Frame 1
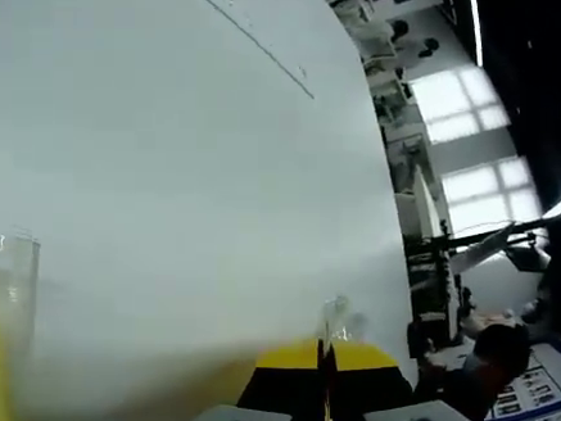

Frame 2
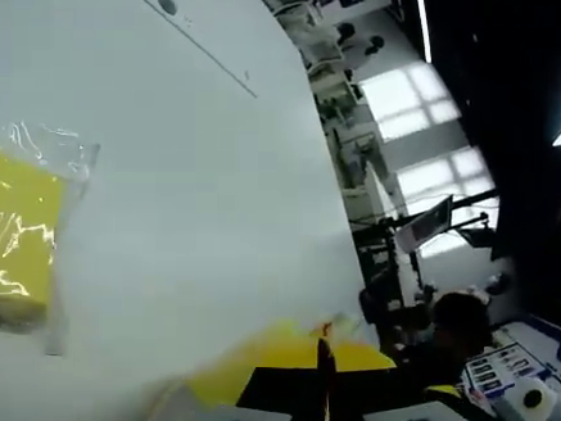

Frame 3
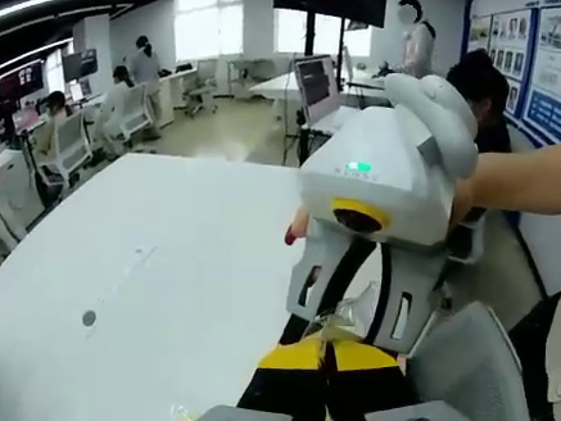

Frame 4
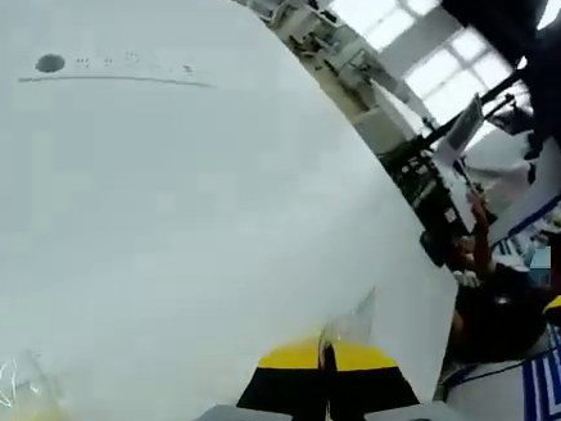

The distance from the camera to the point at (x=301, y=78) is 0.7 metres.
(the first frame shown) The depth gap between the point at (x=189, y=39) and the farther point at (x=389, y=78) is 3.6 metres.
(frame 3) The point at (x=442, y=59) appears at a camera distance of 3.3 metres.
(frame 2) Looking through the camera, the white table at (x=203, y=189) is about 0.3 metres away.
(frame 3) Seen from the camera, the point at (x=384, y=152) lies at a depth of 0.1 metres.
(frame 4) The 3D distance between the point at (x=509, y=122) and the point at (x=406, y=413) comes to 1.8 metres.
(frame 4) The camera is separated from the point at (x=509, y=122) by 1.1 metres.
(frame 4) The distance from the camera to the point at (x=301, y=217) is 0.3 metres.
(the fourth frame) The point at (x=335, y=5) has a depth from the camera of 4.2 metres.
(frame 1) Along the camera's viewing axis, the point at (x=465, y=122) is 4.0 metres out.
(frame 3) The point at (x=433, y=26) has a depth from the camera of 3.1 metres.
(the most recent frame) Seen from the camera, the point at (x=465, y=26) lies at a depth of 3.1 metres.
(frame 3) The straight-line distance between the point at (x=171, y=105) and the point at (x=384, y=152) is 4.8 metres.
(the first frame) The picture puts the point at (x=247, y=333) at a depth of 0.2 metres.
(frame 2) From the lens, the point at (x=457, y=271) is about 3.8 metres away.
